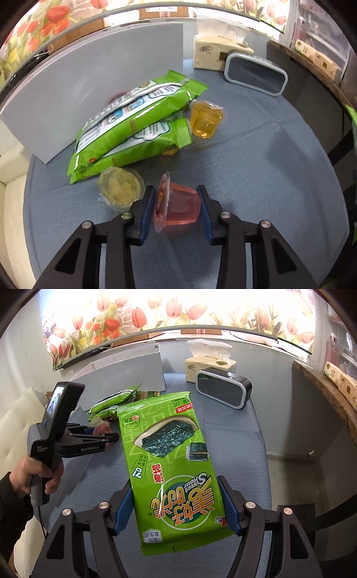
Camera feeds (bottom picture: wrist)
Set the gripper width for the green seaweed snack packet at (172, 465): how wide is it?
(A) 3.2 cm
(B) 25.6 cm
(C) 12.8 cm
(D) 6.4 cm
D

